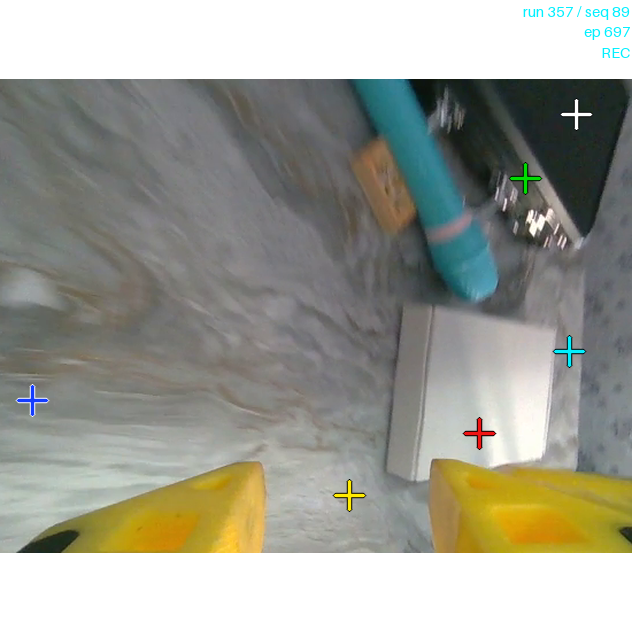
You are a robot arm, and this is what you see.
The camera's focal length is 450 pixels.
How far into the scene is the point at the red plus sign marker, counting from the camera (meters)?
0.368 metres.
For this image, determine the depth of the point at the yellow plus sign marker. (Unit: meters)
0.328 metres.
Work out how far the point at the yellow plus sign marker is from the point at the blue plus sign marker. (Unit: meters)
0.214 metres.
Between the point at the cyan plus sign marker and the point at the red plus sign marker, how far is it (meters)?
0.244 metres.
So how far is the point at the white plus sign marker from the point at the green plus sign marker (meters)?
0.091 metres.
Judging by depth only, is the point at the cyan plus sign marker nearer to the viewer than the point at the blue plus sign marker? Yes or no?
No.
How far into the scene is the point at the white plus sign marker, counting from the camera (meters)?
0.387 metres.
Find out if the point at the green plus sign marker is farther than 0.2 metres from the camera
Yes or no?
Yes.
